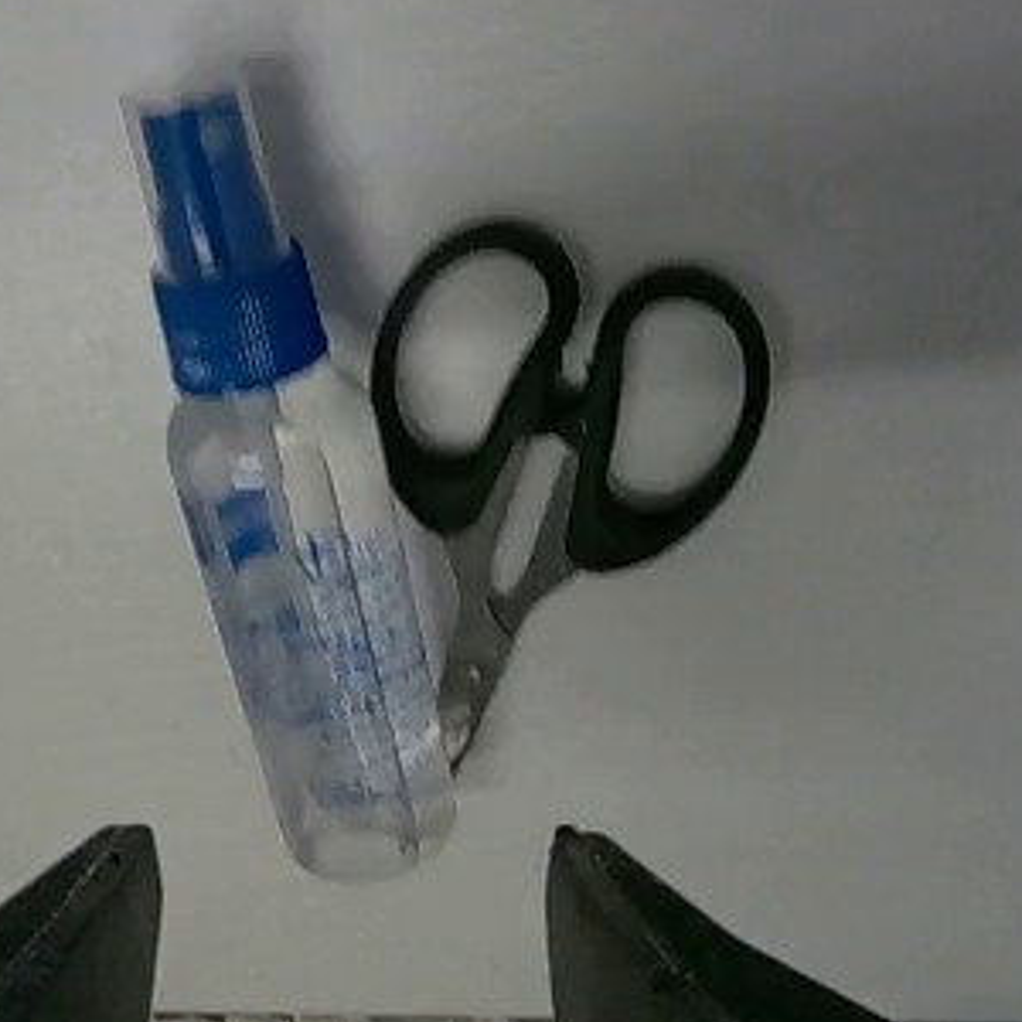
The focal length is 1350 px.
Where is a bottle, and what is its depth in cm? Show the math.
Location: (284, 495)
Endpoints: (180, 507), (378, 456)
Span in pixels = sqrt((378 - 180)^2 + (507 - 456)^2) = 204 px
Actual span: about 3.2 cm
Distance = focal length * actual span / span in pixels = 1350 * 3.2 / 204 = 21.2 cm
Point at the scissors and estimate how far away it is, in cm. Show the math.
Location: (597, 529)
Endpoints: (386, 318), (632, 564)
Span in pixels = sqrt((632 - 386)^2 + (564 - 318)^2) = 348 px
Actual span: about 5.5 cm
Distance = focal length * actual span / span in pixels = 1350 * 5.5 / 348 = 21.3 cm
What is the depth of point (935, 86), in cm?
17.0
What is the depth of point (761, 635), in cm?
22.3
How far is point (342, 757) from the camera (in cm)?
22.5
